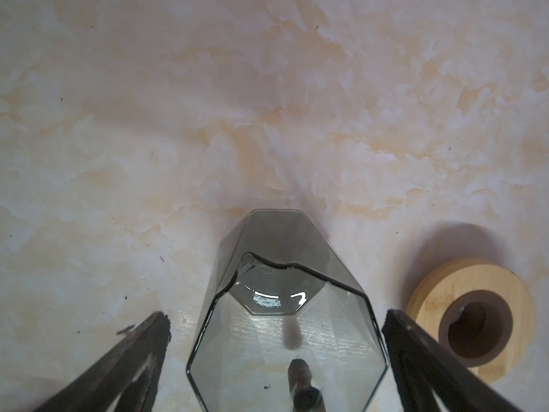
### Judge whether the spot at pixel column 183, row 157 lies more than 0.074 meters away from the camera.
Yep.

### So which is further, the spot at pixel column 56, row 220 or the spot at pixel column 401, row 358? Answer in a sentence.
The spot at pixel column 56, row 220 is the more distant one.

### depth of the spot at pixel column 124, row 293
Answer in a sentence.
The depth is 0.189 meters.

### Length of the straight line joining the spot at pixel column 363, row 65 and the spot at pixel column 56, row 220? Tell me briefly.
Approximately 0.258 meters.

